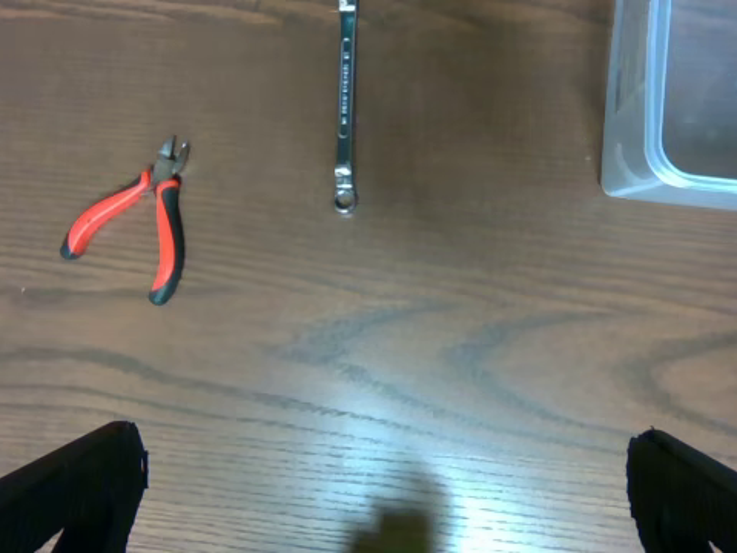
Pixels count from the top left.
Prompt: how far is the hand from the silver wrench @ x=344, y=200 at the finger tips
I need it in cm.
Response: 24.8 centimeters

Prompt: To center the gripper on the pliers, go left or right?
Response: Left

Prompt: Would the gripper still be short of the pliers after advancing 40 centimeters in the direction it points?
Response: Nope

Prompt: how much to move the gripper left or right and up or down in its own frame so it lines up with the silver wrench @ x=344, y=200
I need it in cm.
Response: Left: 2.8 centimeters, down: 2.6 centimeters

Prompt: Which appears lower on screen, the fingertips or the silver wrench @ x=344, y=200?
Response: The fingertips

